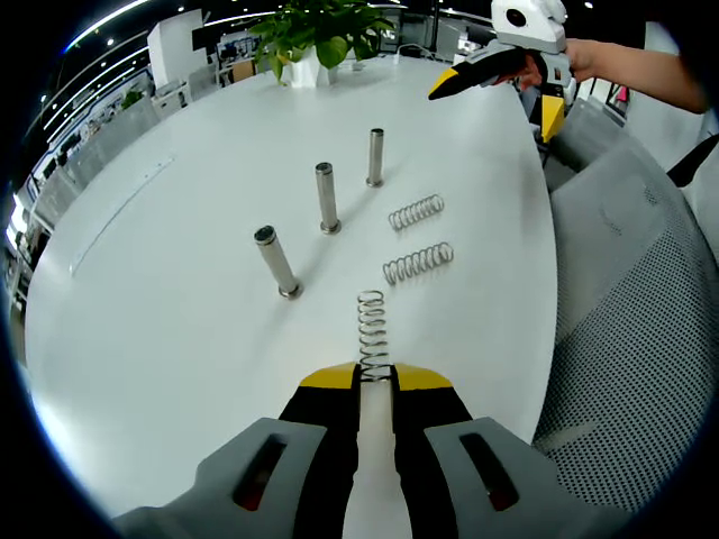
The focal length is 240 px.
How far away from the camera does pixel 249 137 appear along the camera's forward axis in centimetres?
30.4

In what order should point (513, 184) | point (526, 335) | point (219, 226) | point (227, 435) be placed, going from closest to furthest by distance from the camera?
point (227, 435) < point (526, 335) < point (219, 226) < point (513, 184)

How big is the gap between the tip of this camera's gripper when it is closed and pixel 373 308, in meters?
0.048

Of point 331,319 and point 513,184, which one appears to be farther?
point 513,184

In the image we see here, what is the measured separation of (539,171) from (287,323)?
0.402 metres

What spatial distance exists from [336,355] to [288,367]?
0.102 ft

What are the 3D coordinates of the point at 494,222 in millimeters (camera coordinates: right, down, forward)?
(123, -40, 206)

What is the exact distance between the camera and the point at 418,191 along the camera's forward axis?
0.225m

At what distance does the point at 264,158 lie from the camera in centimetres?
26.0

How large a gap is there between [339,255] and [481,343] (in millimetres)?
119

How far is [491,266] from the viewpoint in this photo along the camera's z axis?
0.577 feet

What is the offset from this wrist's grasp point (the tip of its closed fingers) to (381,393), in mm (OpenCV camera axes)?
(4, 17, 7)

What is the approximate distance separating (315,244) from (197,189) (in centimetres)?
19.4

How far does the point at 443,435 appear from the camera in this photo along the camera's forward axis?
5.4cm

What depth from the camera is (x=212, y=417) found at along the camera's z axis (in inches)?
4.05

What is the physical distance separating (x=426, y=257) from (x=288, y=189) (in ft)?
0.494

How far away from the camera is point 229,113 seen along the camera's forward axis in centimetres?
40.5

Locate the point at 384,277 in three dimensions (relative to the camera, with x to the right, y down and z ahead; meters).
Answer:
(0.011, 0.010, 0.167)

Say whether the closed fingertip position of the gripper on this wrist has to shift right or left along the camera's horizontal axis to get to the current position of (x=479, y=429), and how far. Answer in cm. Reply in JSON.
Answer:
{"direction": "right", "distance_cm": 3.0}

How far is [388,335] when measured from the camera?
0.143 meters

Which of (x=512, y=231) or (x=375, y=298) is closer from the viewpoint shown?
(x=375, y=298)

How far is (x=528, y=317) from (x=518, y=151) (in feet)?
1.055

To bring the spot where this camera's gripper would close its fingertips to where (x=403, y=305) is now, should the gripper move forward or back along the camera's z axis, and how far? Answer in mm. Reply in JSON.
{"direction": "forward", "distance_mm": 40}

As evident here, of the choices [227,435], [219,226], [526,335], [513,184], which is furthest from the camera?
[513,184]

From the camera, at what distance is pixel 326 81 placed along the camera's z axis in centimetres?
49.2

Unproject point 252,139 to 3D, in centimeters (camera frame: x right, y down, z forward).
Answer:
(-17.9, -19.0, 29.9)

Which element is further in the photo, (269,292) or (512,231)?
(512,231)
